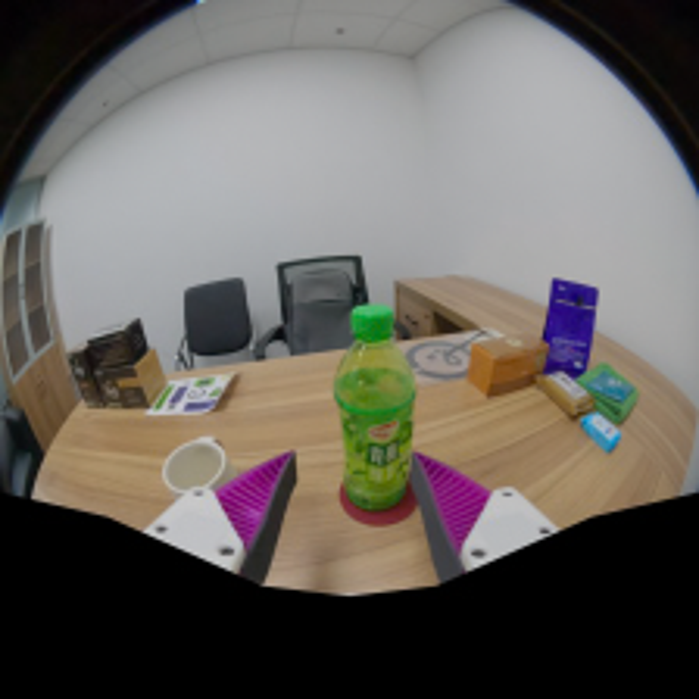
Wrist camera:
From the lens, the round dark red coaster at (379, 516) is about 239 millimetres away.
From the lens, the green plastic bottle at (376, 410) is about 180 millimetres away.
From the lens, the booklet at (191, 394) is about 474 millimetres away.
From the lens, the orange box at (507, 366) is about 396 millimetres away.
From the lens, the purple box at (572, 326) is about 400 millimetres away.
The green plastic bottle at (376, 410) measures 53 millimetres across.
